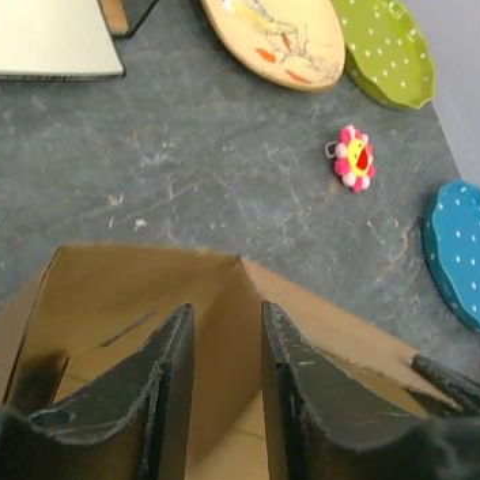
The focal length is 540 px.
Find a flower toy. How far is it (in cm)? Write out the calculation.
Location: (352, 152)
Edge pixels: (341, 132), (366, 187)
Span in the image = √((366 − 341)² + (187 − 132)²) = 60 px
Actual span ≈ 6.4 cm
Distance = focal length × actual span ÷ span in the image = 540 × 6.4 ÷ 60 = 57.6 cm
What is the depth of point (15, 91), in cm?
36.0
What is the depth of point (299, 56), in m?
0.554
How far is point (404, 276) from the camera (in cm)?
56.1
